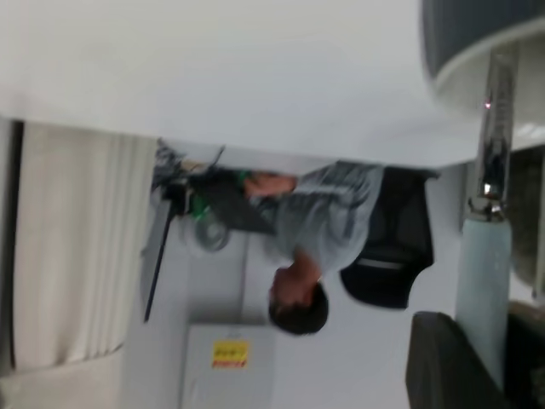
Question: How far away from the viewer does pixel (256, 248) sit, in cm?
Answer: About 363.6 centimeters.

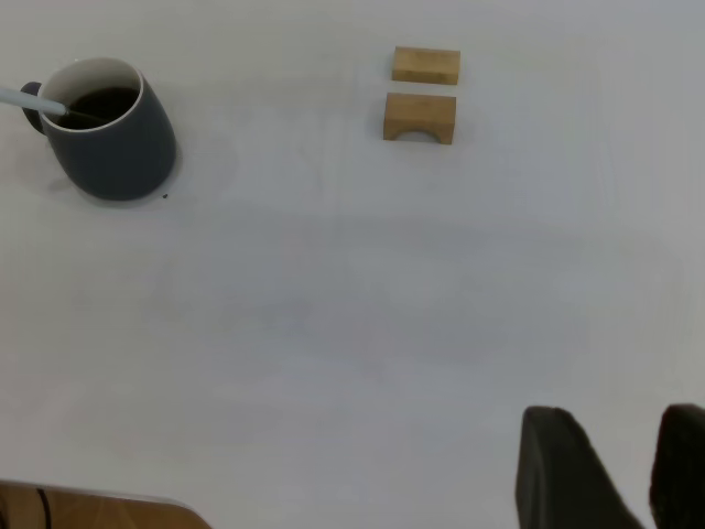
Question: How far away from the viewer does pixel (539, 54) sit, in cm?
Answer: About 63.6 centimeters.

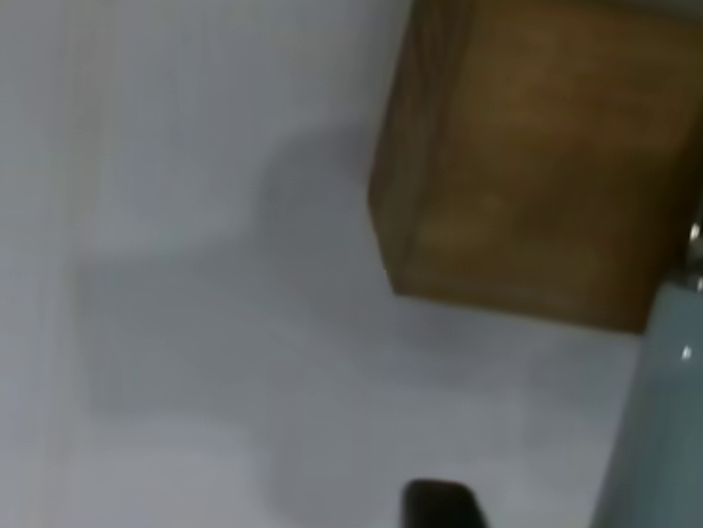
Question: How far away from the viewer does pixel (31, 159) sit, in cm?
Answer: About 14.1 centimeters.

